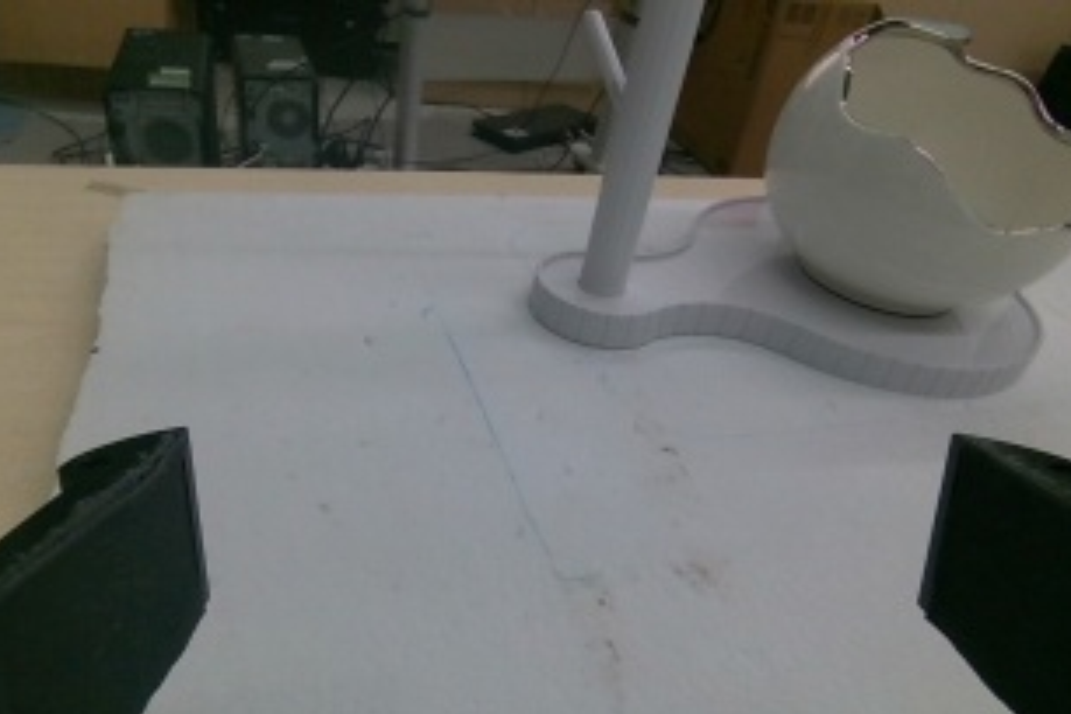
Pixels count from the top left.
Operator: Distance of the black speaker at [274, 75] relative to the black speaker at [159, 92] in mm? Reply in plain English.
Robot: About 274 millimetres, straight-line.
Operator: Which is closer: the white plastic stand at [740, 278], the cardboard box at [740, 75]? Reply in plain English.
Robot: Closer: the white plastic stand
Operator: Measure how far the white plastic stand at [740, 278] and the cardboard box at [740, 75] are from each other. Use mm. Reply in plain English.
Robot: Roughly 2175 millimetres in a straight line.
